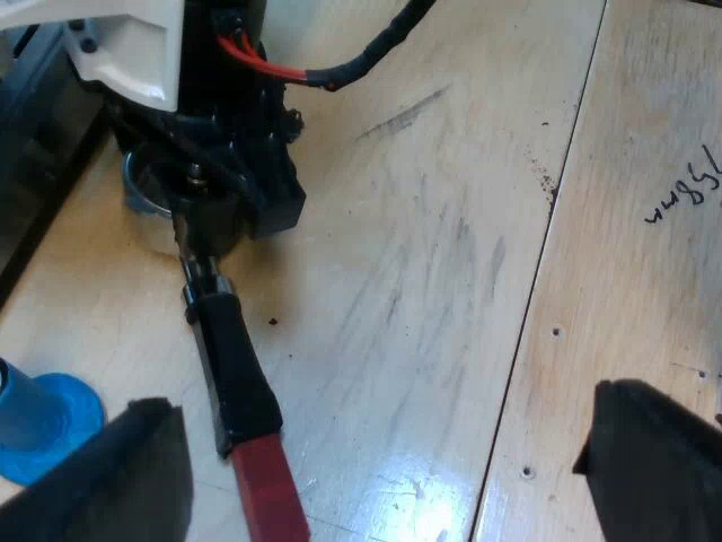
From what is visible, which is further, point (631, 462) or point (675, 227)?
point (675, 227)

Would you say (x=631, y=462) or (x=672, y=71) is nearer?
(x=631, y=462)

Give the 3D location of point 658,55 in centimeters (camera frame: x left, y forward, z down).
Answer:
(-17.5, 41.8, -14.1)

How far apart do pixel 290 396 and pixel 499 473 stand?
0.335 ft

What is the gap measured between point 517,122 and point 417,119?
2.25 inches

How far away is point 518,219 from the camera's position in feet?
1.204

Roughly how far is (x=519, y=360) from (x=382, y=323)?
0.069 meters

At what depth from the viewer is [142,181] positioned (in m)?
0.322

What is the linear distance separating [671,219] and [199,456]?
0.268m

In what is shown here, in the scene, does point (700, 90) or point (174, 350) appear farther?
point (700, 90)

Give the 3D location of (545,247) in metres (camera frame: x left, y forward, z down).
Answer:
(-0.092, 0.359, -0.021)

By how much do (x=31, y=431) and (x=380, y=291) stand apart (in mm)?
168

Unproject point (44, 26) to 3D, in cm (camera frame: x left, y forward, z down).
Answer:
(16.5, 35.0, -13.3)

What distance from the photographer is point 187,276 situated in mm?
327

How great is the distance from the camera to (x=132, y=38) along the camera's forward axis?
0.233 m

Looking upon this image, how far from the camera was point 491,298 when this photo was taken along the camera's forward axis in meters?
0.346

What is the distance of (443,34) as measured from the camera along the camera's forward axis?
1.406 ft

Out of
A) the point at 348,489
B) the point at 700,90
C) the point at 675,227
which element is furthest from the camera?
the point at 700,90

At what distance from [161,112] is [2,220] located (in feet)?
0.391

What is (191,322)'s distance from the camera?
33.1cm

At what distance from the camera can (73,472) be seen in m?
0.091

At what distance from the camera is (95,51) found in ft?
0.794

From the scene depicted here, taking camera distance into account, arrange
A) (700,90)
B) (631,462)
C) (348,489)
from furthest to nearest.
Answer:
(700,90), (348,489), (631,462)
